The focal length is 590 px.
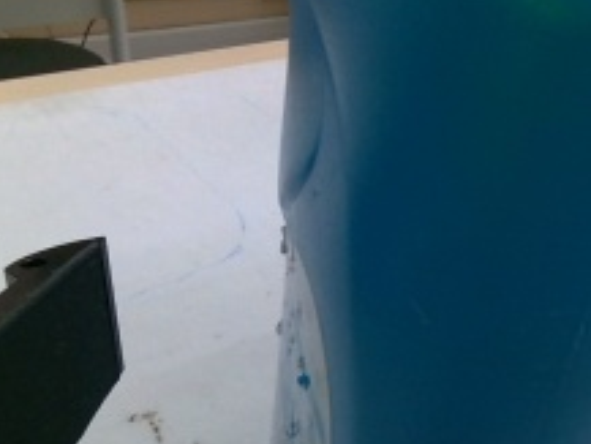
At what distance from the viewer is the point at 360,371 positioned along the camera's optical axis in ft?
0.22

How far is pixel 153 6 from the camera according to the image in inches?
95.00

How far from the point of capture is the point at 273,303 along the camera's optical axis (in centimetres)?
23.7

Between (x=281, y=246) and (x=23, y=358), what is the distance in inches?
7.82

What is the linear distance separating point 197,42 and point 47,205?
2260 mm

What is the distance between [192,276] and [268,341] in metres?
0.05

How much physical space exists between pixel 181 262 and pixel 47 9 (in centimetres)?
166.0

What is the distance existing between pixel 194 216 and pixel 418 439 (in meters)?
0.23

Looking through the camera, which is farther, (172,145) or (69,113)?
(69,113)

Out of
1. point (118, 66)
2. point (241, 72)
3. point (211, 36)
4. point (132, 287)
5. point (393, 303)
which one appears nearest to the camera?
point (393, 303)

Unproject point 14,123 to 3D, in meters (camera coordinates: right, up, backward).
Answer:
(-0.159, 0.056, -0.353)

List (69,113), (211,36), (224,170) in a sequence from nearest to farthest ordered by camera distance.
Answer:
(224,170), (69,113), (211,36)

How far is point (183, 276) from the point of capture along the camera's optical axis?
0.818ft

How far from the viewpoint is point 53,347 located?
80 millimetres

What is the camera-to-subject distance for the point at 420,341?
6.0 centimetres

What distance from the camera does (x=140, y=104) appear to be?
38.4 centimetres

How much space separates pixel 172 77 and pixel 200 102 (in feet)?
0.15

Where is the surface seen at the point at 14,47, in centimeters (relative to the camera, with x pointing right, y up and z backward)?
(-49.7, 31.0, -110.6)

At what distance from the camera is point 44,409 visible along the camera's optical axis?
0.253 feet

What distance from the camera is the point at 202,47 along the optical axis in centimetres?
234.9

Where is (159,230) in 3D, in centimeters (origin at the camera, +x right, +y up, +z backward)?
(-6.1, -0.4, -27.5)

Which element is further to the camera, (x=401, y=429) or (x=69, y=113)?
(x=69, y=113)

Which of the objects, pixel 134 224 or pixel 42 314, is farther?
pixel 134 224
